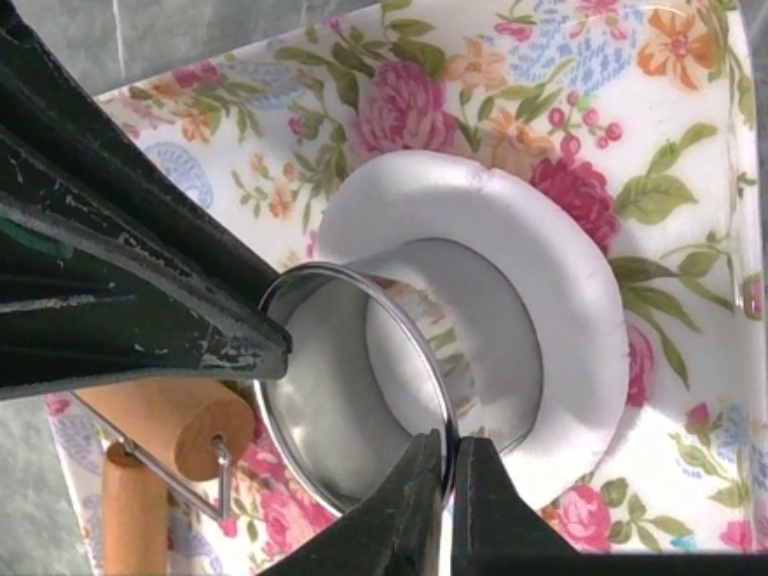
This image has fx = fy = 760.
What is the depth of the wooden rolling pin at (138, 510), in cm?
27.3
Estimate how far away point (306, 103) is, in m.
0.198
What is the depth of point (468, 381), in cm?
15.6
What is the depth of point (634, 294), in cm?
15.7
